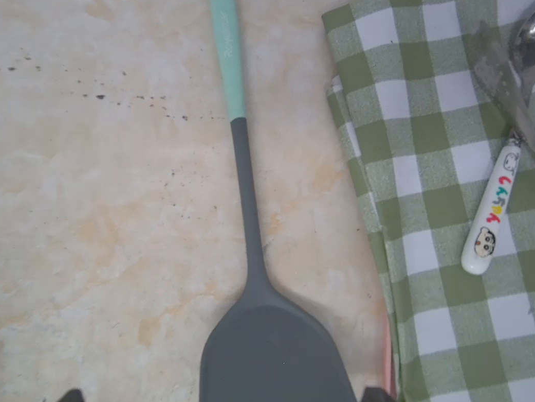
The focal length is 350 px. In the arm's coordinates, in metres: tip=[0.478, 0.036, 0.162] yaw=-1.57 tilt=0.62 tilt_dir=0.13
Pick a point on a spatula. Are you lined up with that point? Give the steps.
Spatula: pixel (273, 379)
Where the gripper would land, going straight down: (247, 313)
Offset right in the image ≈ 0.016 m
Offset up in the image ≈ -0.035 m
Image right, in the arm's axes = (cos(yaw), sin(yaw)) = (cos(-1.57), sin(-1.57)) = (0.001, -1.000)
Image up, in the arm's axes = (-sin(yaw), cos(yaw)) = (1.000, 0.001)
Move = offset right · image right + offset up · image up = 0.016 · (0.001, -1.000) + (-0.035) · (1.000, 0.001) = (-0.035, -0.016) m
Target = tip + move = (0.478, 0.036) + (-0.035, -0.016) = (0.443, 0.020) m
Distance to move = √((-0.035)² + (-0.016)²) = 0.038 m
Lined up (within 0.02 m)? 0.038 ≥ 0.02, so no
